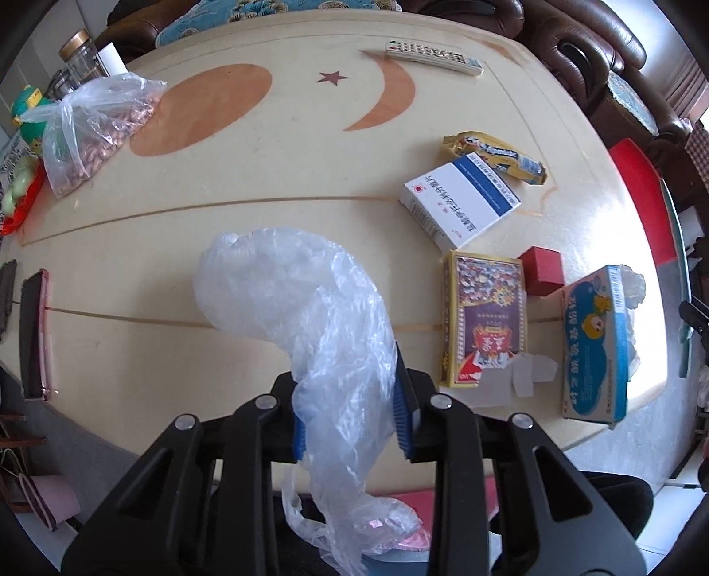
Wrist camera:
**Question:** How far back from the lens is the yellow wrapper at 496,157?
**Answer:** Around 20.2 centimetres.

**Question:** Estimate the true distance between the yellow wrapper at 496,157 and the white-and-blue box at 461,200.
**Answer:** It's about 7.3 centimetres.

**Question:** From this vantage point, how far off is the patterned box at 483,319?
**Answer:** About 15.9 centimetres from the camera.

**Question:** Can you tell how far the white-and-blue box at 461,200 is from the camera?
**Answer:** Around 18.4 centimetres.

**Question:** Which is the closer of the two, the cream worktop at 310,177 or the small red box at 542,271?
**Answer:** It's the small red box.

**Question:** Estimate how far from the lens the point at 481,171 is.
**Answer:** I'd estimate 19.4 centimetres.

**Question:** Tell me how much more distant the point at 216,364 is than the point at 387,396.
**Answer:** It's 8.0 centimetres farther away.

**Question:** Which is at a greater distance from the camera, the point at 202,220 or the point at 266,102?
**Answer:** The point at 266,102 sits farther back.

